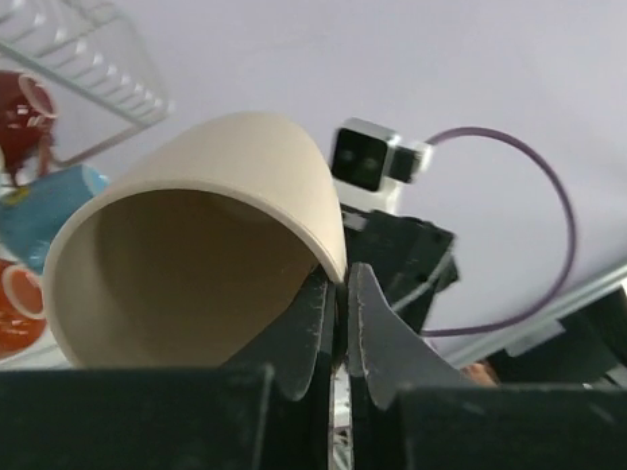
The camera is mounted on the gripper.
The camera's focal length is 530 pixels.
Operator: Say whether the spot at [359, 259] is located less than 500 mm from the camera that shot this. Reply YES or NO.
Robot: YES
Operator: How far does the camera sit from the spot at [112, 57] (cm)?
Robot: 55.1 cm.
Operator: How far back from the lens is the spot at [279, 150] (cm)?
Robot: I'd say 16.4 cm.
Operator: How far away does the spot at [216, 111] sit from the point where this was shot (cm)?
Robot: Roughly 79.2 cm.
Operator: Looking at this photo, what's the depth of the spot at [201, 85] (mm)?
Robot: Estimated at 782 mm.
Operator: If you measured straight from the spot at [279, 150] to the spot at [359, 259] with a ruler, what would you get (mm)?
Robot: Close to 177 mm.
